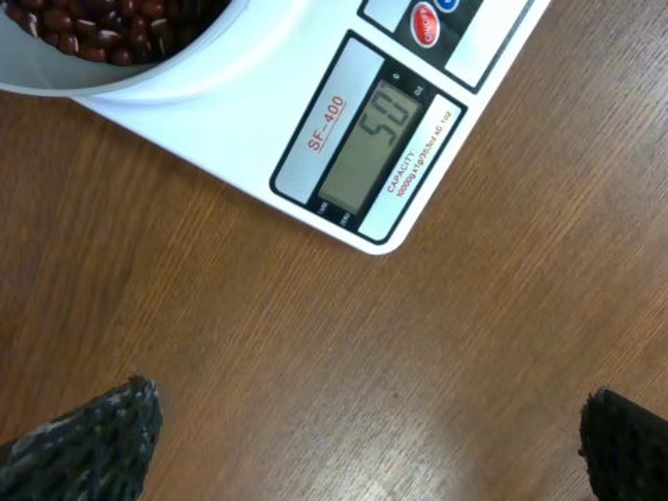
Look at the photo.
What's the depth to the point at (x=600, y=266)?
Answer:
It's 210 mm away.
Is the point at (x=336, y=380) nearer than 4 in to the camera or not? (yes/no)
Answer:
no
